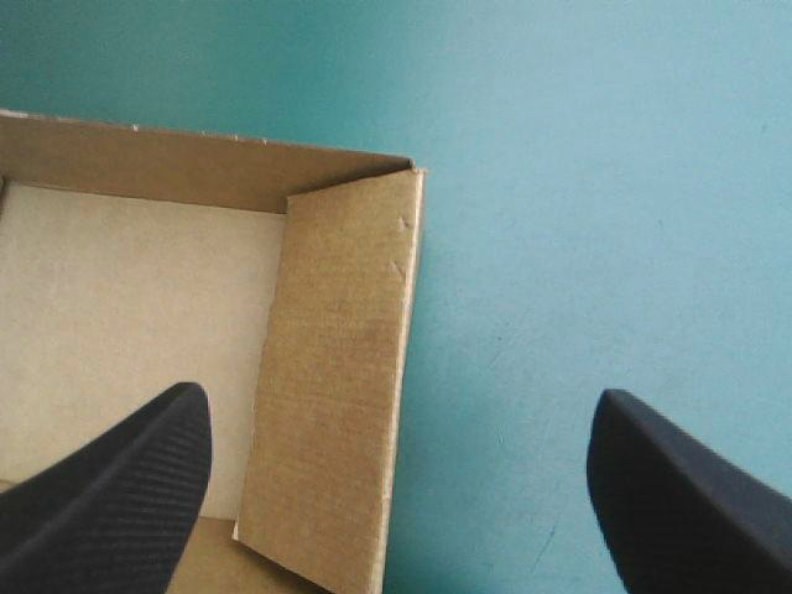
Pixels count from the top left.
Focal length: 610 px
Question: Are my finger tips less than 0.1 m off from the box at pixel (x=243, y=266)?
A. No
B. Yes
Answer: A

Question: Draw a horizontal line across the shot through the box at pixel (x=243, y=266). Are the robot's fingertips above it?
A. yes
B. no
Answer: B

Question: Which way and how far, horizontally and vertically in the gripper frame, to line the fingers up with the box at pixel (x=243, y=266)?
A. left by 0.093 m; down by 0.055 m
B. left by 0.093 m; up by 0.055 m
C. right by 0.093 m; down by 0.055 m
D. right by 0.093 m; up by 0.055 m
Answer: A

